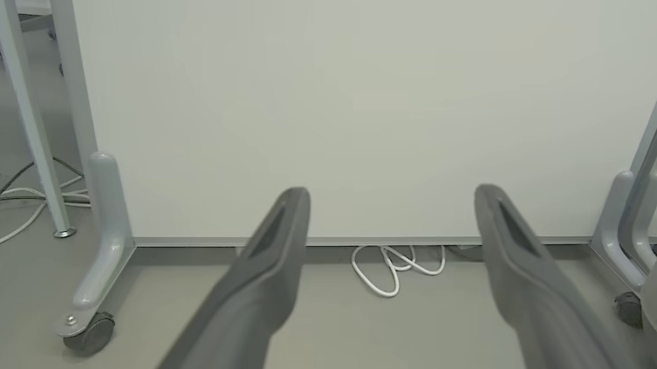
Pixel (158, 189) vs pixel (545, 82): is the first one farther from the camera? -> Yep.
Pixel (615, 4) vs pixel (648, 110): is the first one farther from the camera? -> Nope.
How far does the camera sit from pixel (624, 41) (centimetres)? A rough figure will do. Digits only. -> 63
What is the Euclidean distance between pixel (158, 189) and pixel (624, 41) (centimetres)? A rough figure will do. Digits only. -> 83
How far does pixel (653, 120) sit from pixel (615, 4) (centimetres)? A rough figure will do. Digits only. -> 25
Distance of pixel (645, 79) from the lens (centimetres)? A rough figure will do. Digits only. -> 66
